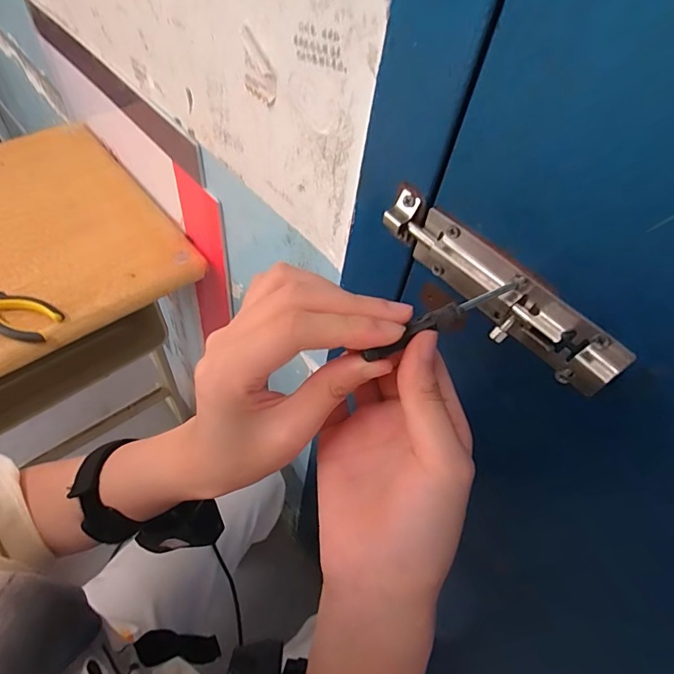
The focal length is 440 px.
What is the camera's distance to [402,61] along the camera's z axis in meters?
0.231

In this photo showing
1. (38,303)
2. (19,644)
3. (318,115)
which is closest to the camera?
(19,644)

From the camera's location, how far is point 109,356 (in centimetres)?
67.9

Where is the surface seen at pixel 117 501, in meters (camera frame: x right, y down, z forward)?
(-0.140, 0.105, 0.265)

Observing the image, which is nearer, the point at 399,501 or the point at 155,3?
the point at 399,501

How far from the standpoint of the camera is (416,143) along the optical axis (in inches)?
9.71

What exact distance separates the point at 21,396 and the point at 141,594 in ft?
1.106

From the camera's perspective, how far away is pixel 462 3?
0.197 m

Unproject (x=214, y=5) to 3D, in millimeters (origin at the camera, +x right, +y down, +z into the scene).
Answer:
(-96, -255, 355)

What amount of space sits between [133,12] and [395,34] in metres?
0.374

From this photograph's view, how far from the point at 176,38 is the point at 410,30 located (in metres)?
0.303

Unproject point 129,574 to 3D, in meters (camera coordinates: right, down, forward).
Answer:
(-0.278, 0.318, 0.552)

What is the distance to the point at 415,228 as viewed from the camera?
0.884ft

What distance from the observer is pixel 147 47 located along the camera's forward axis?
18.55 inches

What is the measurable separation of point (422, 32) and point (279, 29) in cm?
14.3

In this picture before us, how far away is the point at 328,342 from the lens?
0.180 m

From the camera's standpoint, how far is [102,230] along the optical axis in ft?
1.980

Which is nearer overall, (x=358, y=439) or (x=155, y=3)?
(x=358, y=439)

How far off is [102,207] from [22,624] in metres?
0.561

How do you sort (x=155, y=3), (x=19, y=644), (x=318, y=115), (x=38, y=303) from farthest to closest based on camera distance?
1. (x=38, y=303)
2. (x=155, y=3)
3. (x=318, y=115)
4. (x=19, y=644)

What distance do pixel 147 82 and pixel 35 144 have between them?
333 mm

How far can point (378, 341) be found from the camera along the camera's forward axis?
18.3cm
